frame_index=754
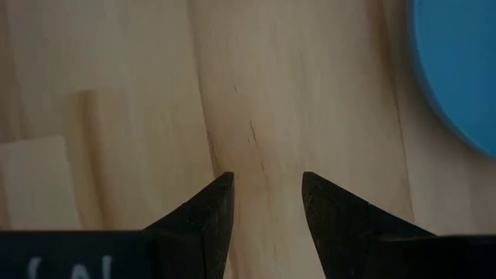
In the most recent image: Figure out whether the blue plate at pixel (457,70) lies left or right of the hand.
right
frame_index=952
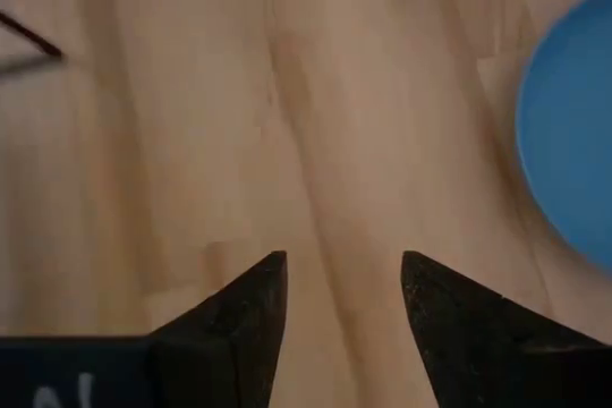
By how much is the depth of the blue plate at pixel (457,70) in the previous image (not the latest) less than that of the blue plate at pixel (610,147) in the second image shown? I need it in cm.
6.5
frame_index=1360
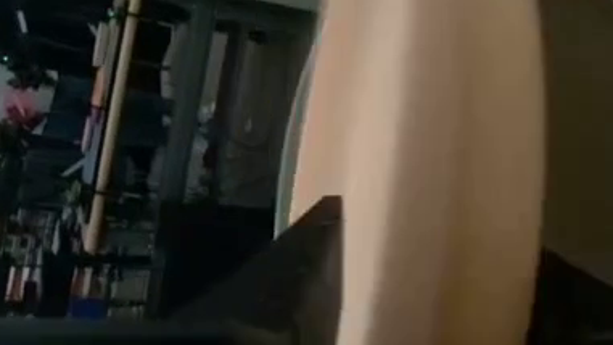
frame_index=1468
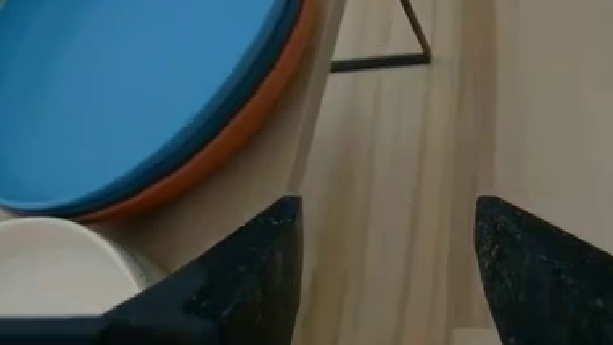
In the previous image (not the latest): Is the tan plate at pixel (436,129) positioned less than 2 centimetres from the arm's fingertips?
no
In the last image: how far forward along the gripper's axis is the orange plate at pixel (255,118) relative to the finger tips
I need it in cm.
9.6
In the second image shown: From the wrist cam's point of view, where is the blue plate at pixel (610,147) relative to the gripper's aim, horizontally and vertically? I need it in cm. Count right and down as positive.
+18.2, -1.1
